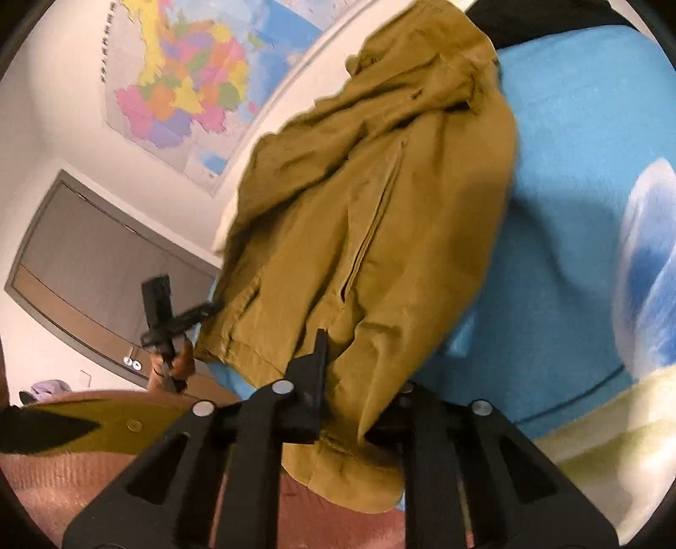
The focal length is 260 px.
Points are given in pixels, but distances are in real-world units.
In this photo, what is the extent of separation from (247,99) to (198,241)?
1.197 metres

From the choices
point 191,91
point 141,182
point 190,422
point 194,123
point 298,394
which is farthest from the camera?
point 141,182

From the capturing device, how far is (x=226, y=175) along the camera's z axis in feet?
2.634

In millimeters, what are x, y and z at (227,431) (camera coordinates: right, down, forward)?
(-33, 49, 64)

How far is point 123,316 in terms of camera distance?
3.948 ft

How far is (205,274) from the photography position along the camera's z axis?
5.348 feet

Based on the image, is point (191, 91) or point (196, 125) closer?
point (191, 91)

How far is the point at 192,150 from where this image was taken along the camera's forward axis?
709 mm

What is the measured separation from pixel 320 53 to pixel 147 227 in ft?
5.273

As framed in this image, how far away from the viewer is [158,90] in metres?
0.469

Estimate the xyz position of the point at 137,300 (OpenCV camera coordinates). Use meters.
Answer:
(-1.259, 0.171, 1.278)

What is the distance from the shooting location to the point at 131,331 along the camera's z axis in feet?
3.980

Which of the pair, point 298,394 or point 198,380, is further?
point 198,380

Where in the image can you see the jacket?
(380, 202)

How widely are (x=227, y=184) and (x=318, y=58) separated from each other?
609 mm

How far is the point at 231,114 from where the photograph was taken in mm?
548

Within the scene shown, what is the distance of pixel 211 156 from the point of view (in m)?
0.724

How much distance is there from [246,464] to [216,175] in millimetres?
960
